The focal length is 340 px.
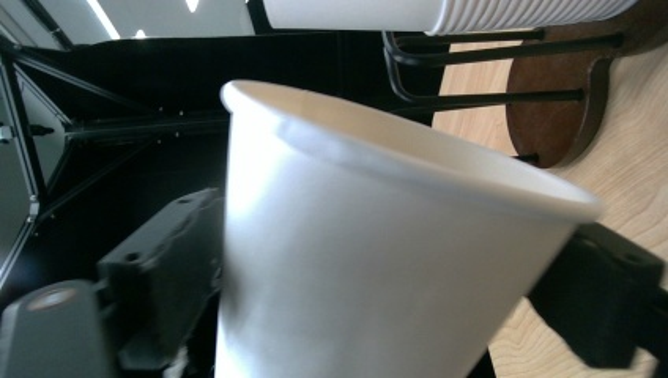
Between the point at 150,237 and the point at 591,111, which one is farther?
the point at 591,111

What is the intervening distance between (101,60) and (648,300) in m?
1.697

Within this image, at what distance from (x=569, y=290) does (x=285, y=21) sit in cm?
17.5

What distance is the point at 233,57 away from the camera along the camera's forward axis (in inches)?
53.21

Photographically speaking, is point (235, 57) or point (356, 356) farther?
point (235, 57)

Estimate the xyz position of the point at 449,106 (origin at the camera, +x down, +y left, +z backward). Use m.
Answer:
(-0.054, -0.076, -0.222)

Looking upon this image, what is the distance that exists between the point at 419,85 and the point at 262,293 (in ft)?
4.630

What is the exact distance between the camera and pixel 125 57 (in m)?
1.340

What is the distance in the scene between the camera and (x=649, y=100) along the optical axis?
0.179 m

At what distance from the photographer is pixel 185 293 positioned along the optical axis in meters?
0.071

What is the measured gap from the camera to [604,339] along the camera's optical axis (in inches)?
2.55

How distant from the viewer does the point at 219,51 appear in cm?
133.6

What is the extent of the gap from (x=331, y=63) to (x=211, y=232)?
4.445 feet

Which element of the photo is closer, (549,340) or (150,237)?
(150,237)

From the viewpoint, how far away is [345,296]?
0.199 ft

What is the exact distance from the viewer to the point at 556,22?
182 millimetres

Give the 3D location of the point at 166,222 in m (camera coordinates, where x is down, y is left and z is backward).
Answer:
(0.007, 0.036, -0.073)
